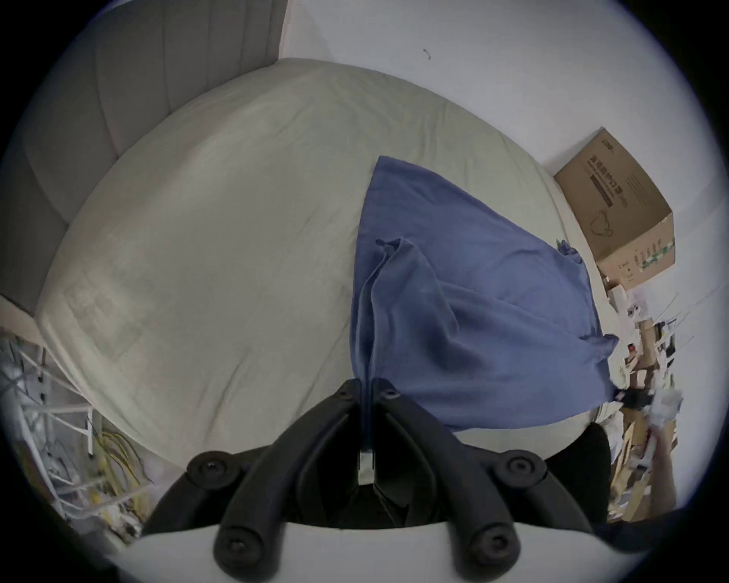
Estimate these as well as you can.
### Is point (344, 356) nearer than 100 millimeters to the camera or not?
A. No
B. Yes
A

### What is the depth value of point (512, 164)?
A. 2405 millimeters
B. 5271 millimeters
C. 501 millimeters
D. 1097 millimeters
C

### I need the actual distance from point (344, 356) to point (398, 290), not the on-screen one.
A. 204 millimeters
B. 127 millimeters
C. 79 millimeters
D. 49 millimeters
C

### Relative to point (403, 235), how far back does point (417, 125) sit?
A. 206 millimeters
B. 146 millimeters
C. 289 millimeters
B

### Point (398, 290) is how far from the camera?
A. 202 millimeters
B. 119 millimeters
A

